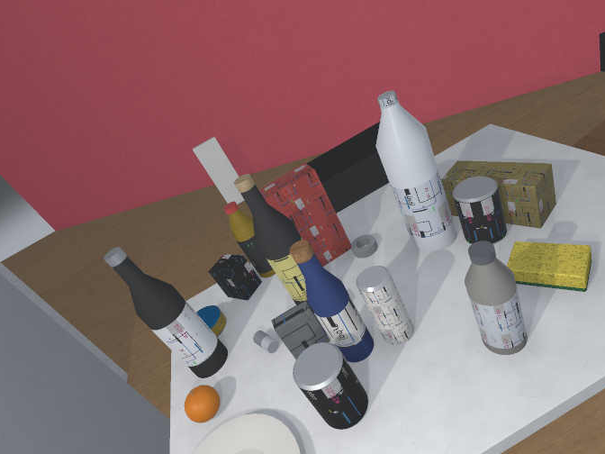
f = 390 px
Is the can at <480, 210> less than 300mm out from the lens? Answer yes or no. no
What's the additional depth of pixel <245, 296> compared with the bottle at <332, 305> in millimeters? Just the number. 319
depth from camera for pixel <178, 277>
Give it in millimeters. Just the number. 2542
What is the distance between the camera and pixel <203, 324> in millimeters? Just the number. 744
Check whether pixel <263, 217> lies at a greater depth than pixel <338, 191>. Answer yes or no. no
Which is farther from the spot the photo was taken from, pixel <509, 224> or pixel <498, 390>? pixel <509, 224>
